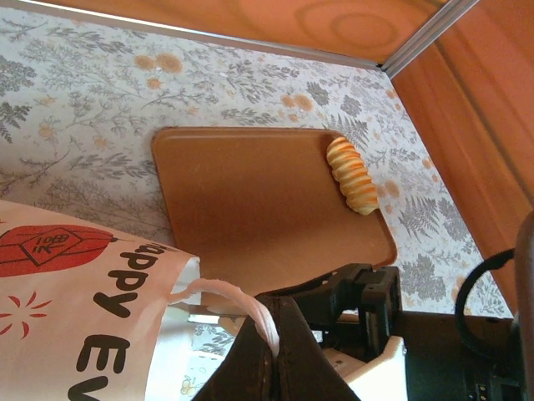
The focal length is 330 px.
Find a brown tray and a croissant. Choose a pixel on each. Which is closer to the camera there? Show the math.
Brown tray: pixel (254, 200), depth: about 47.9 cm
Croissant: pixel (349, 171), depth: about 56.0 cm
Compare the depths: 47.9 < 56.0
Closer: brown tray
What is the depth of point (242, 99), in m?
0.559
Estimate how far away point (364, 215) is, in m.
0.572
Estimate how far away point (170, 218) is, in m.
0.405
